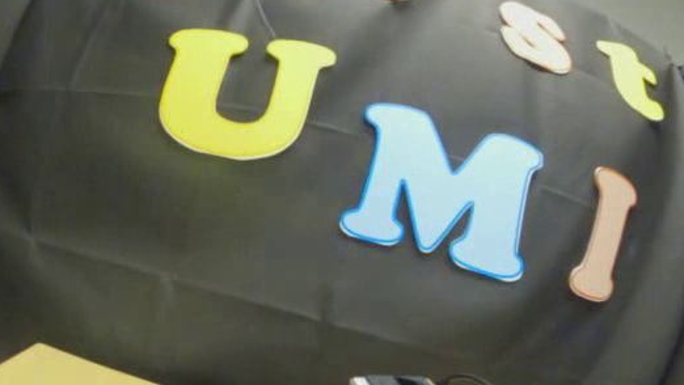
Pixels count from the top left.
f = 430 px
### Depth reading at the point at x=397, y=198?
About 91.7 cm

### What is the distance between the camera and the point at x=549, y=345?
About 88.0 cm

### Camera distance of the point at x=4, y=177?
About 85.3 cm

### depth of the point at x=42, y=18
About 95.9 cm

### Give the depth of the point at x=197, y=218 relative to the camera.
About 86.8 cm

